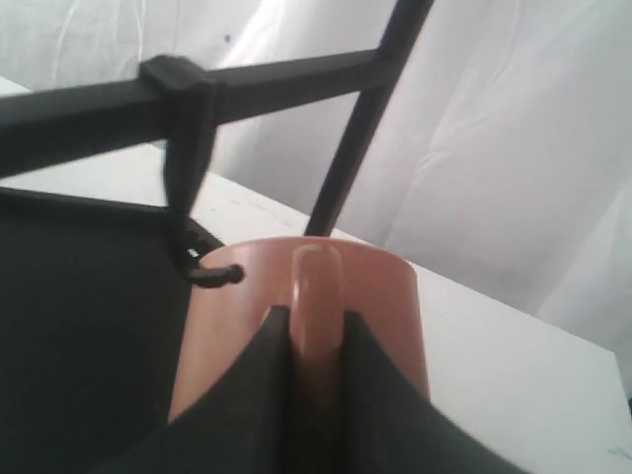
Find which of pixel 51,30 and pixel 330,217 lies farther from the camera. Use a full sentence.
Given pixel 51,30 and pixel 330,217, the farther one from the lens is pixel 51,30.

What distance separates pixel 402,387 from the camera, in centimeters? Use a full sentence.
The depth of pixel 402,387 is 8.3 cm.

I'd like the distance from the camera to pixel 112,254. Answer in centimeters. Use a full sentence.
The distance from the camera to pixel 112,254 comes out to 27.1 cm.

Work out how far pixel 338,80 is from the camera's viewpoint. Answer in centimeters. Use a full sentence.
Seen from the camera, pixel 338,80 lies at a depth of 15.8 cm.

depth from camera for pixel 554,29
Answer in centimeters. Use a full sentence.
The depth at pixel 554,29 is 54.0 cm.

Tell me the distance from the viewpoint to pixel 76,185. Answer in centimeters. Use a full sentence.
The depth of pixel 76,185 is 57.9 cm.

If I drew a straight line from pixel 76,185 to pixel 51,30, how long would it be, in centimeters? Use a full sentence.
A string stretched from pixel 76,185 to pixel 51,30 would measure 37.2 cm.

